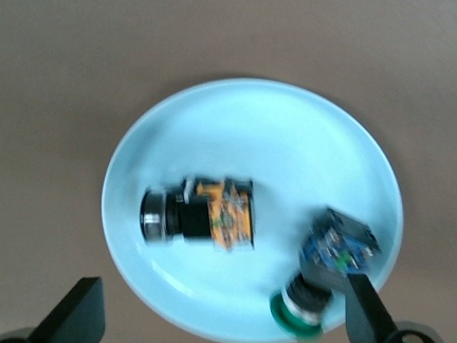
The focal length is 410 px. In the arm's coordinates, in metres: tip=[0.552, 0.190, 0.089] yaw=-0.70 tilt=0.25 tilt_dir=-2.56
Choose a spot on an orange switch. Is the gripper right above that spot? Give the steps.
Orange switch: at (206, 213)
Where the gripper would land: (245, 187)
Error right in the image ~ -0.022 m
Error up in the image ~ -0.011 m
Image right, in the arm's axes = (cos(yaw), sin(yaw)) = (cos(-0.70), sin(-0.70)) = (0.765, -0.644)
Image up, in the arm's axes = (-sin(yaw), cos(yaw)) = (0.644, 0.765)
Move = error right * image right + error up * image up = -0.022 * (0.765, -0.644) + (-0.011) * (0.644, 0.765) = (-0.024, 0.006) m
New position = tip + move = (0.552, 0.190) + (-0.024, 0.006) = (0.528, 0.196) m
Distance to move = sqrt((-0.024)**2 + 0.006**2) = 0.025 m
Lined up (within 0.02 m)? 0.025 >= 0.02, so no
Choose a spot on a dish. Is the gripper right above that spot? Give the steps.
Dish: at (250, 133)
Where the gripper would land: (245, 187)
Error right in the image ~ 0.002 m
Error up in the image ~ 0.029 m
Image right, in the arm's axes = (cos(yaw), sin(yaw)) = (cos(-0.70), sin(-0.70)) = (0.765, -0.644)
Image up, in the arm's axes = (-sin(yaw), cos(yaw)) = (0.644, 0.765)
Move = error right * image right + error up * image up = 0.002 * (0.765, -0.644) + 0.029 * (0.644, 0.765) = (0.020, 0.021) m
New position = tip + move = (0.552, 0.190) + (0.020, 0.021) = (0.572, 0.211) m
Distance to move = sqrt(0.020**2 + 0.021**2) = 0.029 m
Lined up (within 0.02 m)? 0.029 >= 0.02, so no
